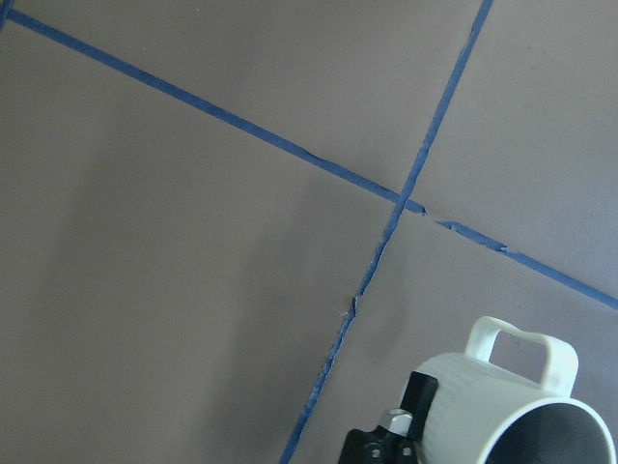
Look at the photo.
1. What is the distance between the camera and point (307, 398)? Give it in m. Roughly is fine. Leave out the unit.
0.44
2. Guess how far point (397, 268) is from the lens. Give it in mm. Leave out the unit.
451
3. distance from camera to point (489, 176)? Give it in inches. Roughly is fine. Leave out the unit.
18
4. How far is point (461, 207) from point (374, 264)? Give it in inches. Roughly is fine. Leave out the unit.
4
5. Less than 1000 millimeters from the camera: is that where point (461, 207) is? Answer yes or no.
yes
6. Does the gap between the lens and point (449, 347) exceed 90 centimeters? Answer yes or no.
no
